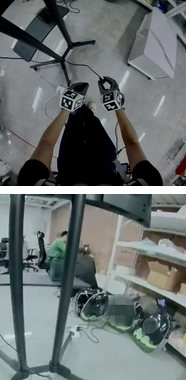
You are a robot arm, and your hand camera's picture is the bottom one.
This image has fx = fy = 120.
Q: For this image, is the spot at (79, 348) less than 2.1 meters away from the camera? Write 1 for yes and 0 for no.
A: 1
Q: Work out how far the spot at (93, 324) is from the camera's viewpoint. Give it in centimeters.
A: Approximately 147.8 centimeters
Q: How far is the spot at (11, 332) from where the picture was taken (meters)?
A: Approximately 0.936 meters
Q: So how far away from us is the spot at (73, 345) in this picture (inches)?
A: Approximately 40.1 inches
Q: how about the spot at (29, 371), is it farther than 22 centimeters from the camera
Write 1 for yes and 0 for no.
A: 1
